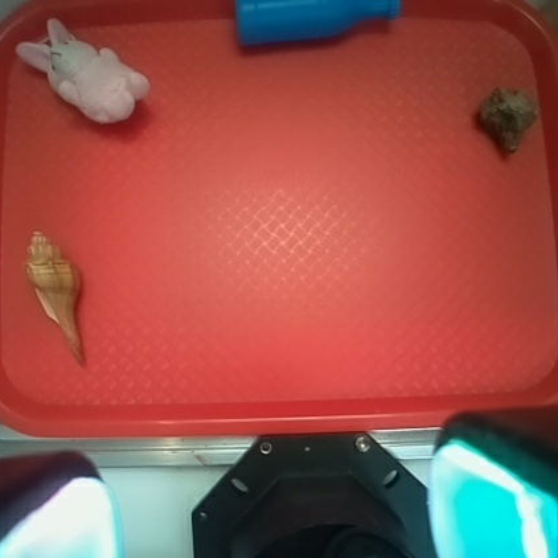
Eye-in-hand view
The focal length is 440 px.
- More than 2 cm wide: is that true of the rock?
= Yes.
